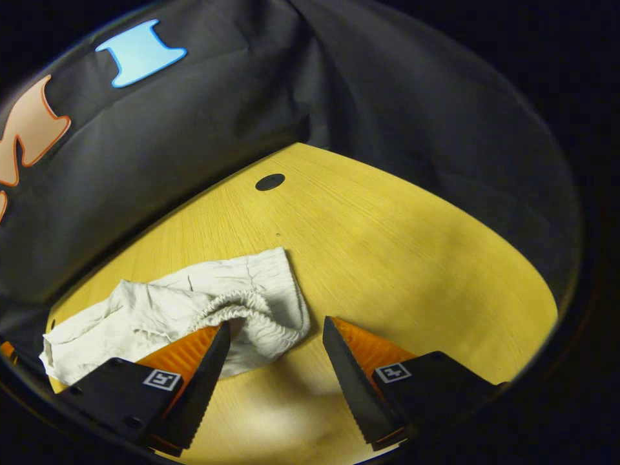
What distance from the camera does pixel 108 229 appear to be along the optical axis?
265 millimetres

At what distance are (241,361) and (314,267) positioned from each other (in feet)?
0.369

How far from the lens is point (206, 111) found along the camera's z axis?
0.284 m

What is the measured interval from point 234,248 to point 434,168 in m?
0.523

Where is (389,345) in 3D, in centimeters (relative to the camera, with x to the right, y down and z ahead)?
(4.9, 7.1, 9.7)

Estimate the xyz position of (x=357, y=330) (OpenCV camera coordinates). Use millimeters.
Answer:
(34, 71, 118)

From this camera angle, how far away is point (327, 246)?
204 millimetres

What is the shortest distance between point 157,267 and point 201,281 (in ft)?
0.398

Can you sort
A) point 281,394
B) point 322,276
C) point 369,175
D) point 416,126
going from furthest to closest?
point 416,126
point 369,175
point 322,276
point 281,394

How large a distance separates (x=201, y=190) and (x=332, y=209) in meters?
0.292

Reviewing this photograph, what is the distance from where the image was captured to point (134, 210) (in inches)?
11.46

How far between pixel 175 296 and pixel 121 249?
1.024 feet

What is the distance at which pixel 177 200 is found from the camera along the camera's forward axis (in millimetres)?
352

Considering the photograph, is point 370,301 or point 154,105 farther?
point 154,105

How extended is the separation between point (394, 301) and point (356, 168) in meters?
0.229

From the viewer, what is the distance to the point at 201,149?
12.69 inches

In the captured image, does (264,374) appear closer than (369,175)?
Yes

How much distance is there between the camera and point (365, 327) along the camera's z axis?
0.137 meters

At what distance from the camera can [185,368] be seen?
6.4 cm

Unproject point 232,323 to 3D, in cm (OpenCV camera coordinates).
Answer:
(-5.2, 7.3, 12.4)

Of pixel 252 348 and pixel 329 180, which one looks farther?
pixel 329 180

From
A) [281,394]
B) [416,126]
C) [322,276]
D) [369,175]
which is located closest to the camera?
[281,394]

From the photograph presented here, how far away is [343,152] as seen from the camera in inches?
21.10
